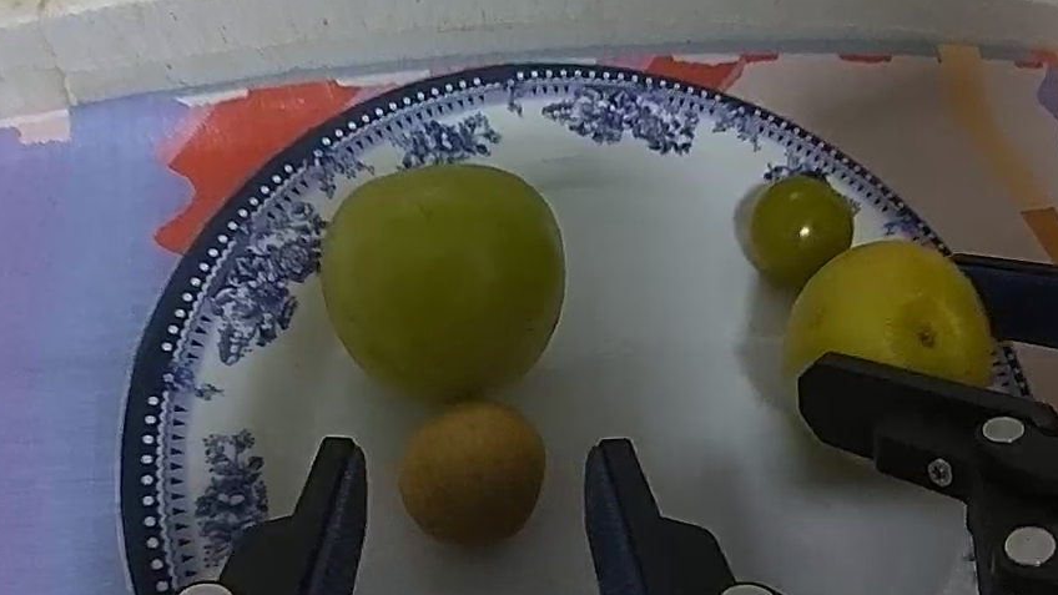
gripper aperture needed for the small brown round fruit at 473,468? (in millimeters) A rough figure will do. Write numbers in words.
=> twenty-six millimetres
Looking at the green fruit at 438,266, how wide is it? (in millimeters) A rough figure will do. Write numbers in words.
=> forty-six millimetres
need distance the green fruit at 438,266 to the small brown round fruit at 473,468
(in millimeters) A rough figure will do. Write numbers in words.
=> thirty-six millimetres
